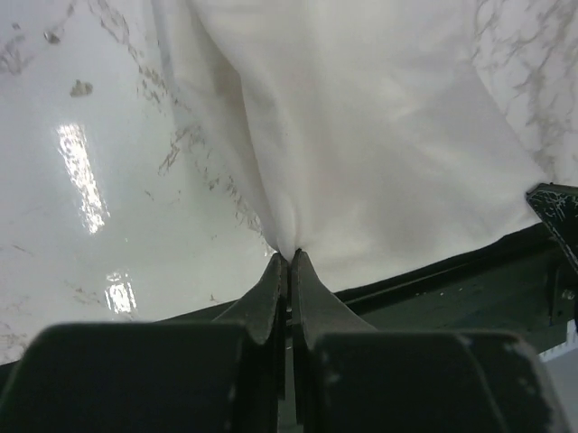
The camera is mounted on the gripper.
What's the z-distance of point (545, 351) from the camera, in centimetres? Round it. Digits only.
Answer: 36
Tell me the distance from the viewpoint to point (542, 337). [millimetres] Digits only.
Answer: 355
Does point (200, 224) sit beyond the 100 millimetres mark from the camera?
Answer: yes
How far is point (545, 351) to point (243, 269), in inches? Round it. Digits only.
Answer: 13
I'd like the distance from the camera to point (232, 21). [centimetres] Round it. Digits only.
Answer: 19
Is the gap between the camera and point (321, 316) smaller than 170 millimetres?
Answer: yes
